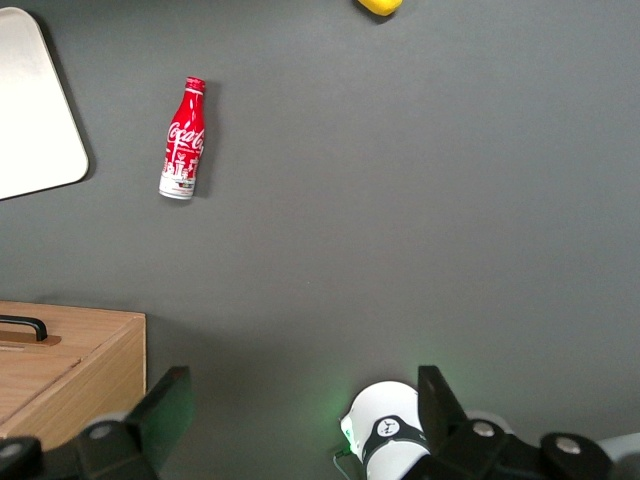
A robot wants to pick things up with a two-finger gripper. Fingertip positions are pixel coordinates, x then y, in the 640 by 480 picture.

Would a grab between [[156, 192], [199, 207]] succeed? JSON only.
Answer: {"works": false, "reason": "slips"}

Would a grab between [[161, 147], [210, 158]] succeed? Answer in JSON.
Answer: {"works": true}

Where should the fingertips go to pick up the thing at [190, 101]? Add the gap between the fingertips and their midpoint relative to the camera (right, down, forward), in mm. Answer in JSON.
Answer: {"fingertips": [[166, 126], [205, 164]], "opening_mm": 85, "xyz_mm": [-228, -157, 632]}

